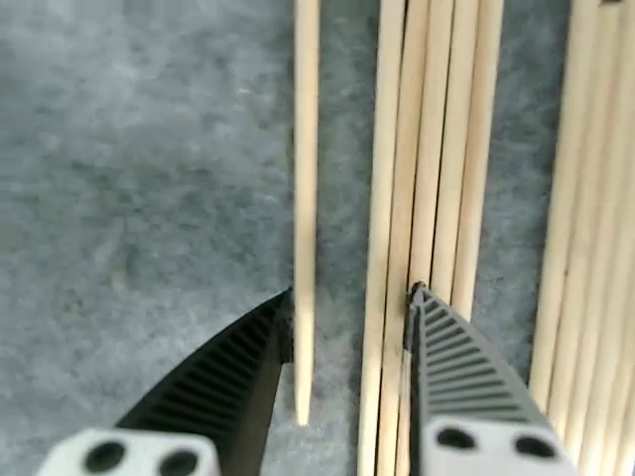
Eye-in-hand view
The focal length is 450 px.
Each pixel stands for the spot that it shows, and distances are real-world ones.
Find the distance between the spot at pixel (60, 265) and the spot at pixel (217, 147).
I get 60 mm.
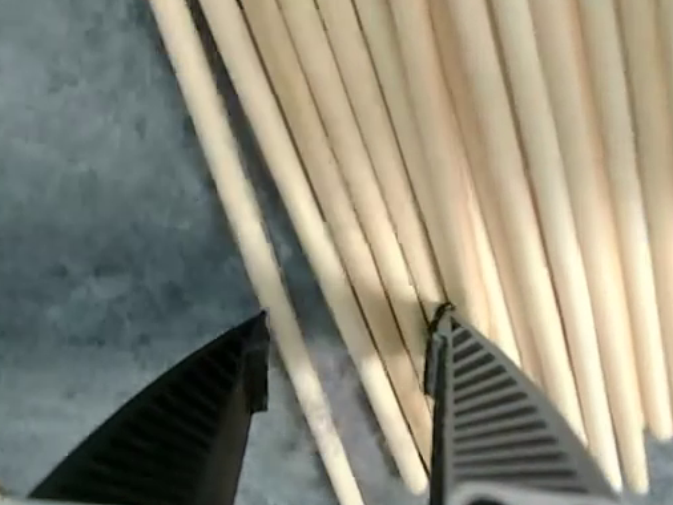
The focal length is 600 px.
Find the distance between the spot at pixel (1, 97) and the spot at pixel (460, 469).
I get 98 mm.
